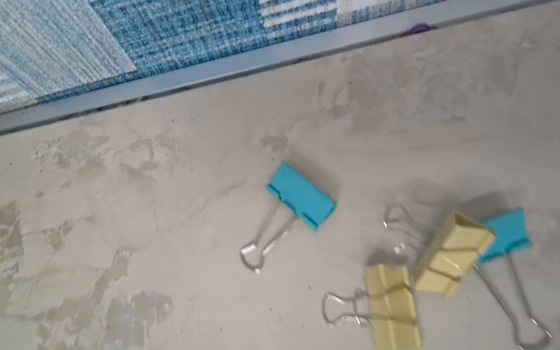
**Work out how far the spot at pixel 245,217 is from the lone teal clip at 301,199. In m, please. Roughly is fine. Tell me briefly.**
Best guess: 0.05 m.

**What's the distance between the spot at pixel 265,173 and the spot at pixel 230,112 in m? Roughly is fine. Tell me briefly.**
The distance is about 0.07 m.

**How far away from the viewer does the spot at pixel 230,112 sit in m? Roughly is fine. Tell me briefly.**
That's 0.32 m.

**From the camera, how far is the lone teal clip at 301,199 in m? Roughly is fine. Tell me briefly.**
It's about 0.27 m away.

**depth of the spot at pixel 83,339
In m, please. Roughly is fine. Tell me briefly.**
The depth is 0.27 m.

**How much distance separates the camera from the spot at pixel 40,314 in m? Roughly is fine. Tell me briefly.**
I'd estimate 0.28 m.

**Which is further into the scene, the spot at pixel 426,182 or the spot at pixel 89,130? Tell me briefly.**
I'd go with the spot at pixel 89,130.

